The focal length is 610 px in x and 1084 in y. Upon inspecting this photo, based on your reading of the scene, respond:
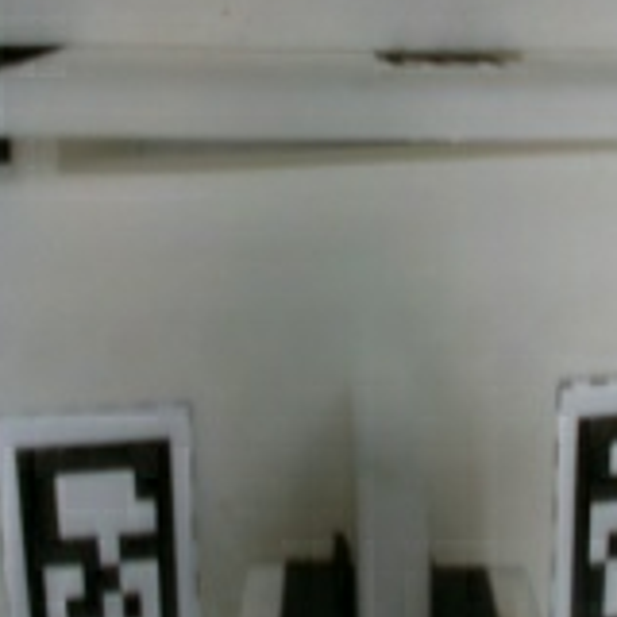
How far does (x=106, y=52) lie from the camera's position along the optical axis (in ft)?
0.295

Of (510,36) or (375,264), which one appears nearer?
(375,264)

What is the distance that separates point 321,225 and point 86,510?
0.038m

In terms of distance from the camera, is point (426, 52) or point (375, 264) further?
point (426, 52)

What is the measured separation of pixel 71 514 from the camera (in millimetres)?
85

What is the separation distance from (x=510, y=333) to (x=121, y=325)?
5.1 centimetres

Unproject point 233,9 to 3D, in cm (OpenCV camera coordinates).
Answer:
(-1.2, -2.7, 9.9)

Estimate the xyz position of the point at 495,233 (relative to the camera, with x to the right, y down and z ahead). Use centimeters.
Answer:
(2.4, -0.6, 7.8)

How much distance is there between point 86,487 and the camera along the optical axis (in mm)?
84

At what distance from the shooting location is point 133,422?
0.083 metres

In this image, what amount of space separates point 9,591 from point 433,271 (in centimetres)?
6.2

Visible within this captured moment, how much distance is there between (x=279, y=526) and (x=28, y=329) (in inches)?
1.40

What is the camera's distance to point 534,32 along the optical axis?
10.0cm

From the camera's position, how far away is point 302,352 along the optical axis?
81 mm

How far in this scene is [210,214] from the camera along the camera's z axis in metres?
0.079

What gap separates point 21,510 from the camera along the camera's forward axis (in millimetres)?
85

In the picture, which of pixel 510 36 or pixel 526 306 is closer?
pixel 526 306

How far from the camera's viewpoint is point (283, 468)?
8.3 cm

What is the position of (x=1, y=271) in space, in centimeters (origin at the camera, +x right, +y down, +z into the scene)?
(-3.9, -0.3, 8.0)

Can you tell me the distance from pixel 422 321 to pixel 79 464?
0.047 metres
